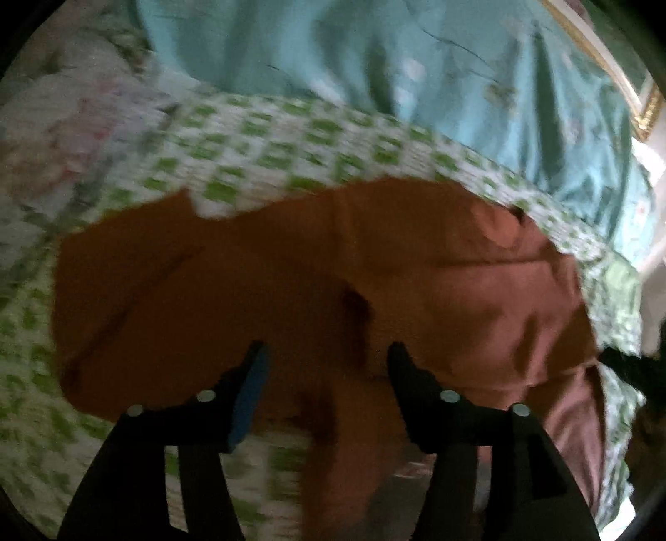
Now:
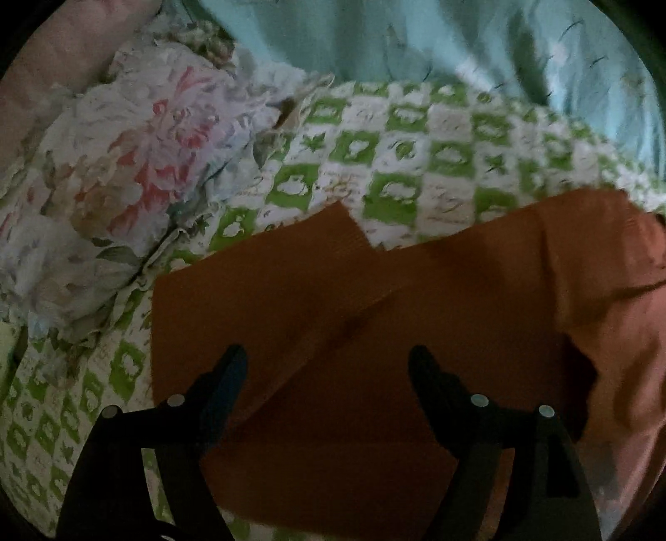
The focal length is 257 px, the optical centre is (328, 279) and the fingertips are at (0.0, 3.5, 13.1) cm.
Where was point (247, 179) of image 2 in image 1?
[132, 167]
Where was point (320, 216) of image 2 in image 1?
[172, 196]
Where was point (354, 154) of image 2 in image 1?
[207, 152]
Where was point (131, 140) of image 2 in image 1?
[58, 129]
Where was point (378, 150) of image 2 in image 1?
[224, 149]
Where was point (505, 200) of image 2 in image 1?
[314, 186]
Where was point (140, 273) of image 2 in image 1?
[50, 237]
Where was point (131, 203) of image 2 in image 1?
[51, 179]
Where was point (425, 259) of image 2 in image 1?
[233, 227]
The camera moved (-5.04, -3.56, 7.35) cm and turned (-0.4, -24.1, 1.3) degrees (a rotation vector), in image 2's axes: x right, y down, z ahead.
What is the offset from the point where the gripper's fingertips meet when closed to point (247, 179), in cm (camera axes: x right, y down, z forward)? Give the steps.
Same point in image 1: (132, 167)
Lens distortion: too large to triangulate
Estimated depth ≈ 21.4 cm
Right of the camera ≈ -7.3 cm
Down from the camera ≈ -9.1 cm
Offset = (right, down, depth) − fingertips = (-7.3, -9.1, 21.4) − (0.0, 3.5, 13.1) = (-7.3, -12.6, 8.3) cm
Would closing now pinch that exact spot? no
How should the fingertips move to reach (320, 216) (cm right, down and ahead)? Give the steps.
Same point in image 1: (172, 196)
Lens distortion: too large to triangulate
Estimated depth ≈ 17.7 cm
Right of the camera = (x − centre x) × depth ÷ focal length = (320 − 328) × 17.7 ÷ 257 = -0.6 cm
Down from the camera = (y − centre y) × depth ÷ focal length = (216 − 279) × 17.7 ÷ 257 = -4.3 cm
Offset = (right, down, depth) − fingertips = (-0.6, -4.3, 17.7) − (0.0, 3.5, 13.1) = (-0.6, -7.8, 4.6) cm
Would closing now pinch that exact spot? no
